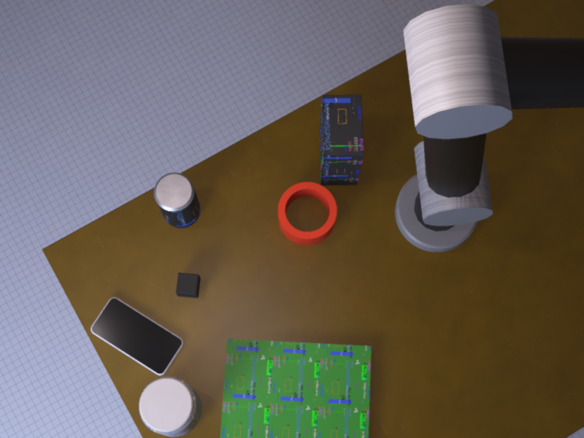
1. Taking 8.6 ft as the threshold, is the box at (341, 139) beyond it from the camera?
no
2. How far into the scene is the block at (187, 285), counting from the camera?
Around 5.4 ft.
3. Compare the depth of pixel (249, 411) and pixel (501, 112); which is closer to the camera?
Pixel (501, 112) is closer.
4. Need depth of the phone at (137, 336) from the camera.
5.4 ft, roughly.
